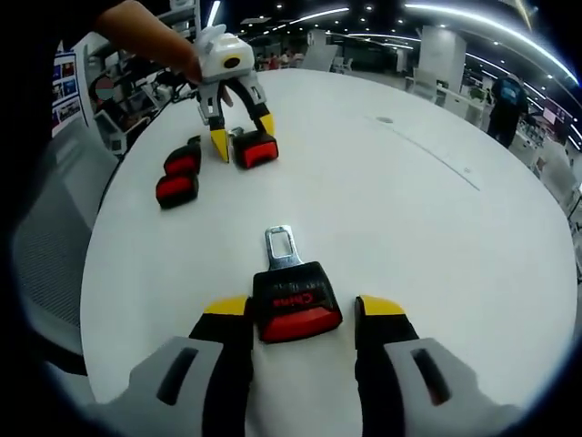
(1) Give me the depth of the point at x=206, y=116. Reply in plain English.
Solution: The range from the camera to the point at x=206, y=116 is 22.3 cm.
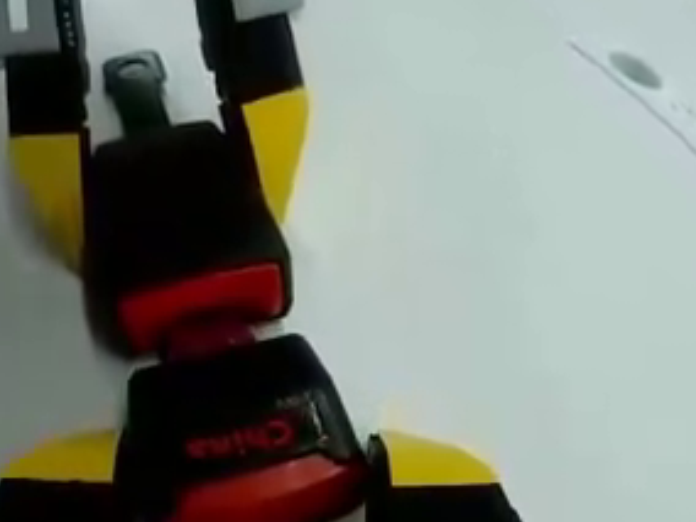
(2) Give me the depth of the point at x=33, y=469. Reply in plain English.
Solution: The range from the camera to the point at x=33, y=469 is 8.0 cm.
